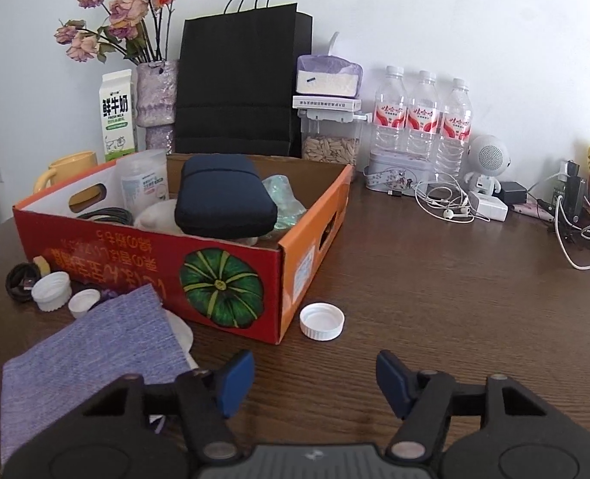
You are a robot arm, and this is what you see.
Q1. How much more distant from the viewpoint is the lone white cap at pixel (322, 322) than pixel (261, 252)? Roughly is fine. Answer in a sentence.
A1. The depth offset of the lone white cap at pixel (322, 322) relative to pixel (261, 252) is 0.05 metres.

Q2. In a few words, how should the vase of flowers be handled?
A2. Gently, keeping it upright.

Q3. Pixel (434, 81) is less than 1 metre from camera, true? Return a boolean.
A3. true

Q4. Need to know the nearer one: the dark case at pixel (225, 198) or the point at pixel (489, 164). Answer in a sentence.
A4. Of the two, the dark case at pixel (225, 198) and the point at pixel (489, 164), the one nearest the camera is the dark case.

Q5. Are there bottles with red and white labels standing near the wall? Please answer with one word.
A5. Yes

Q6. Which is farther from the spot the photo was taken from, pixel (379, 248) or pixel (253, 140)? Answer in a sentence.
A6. Of pixel (379, 248) and pixel (253, 140), the one farther from the camera is pixel (253, 140).

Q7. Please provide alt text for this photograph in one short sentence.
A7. A robotic gripper faces a dark wooden table holding an open cardboard box and assorted household items.

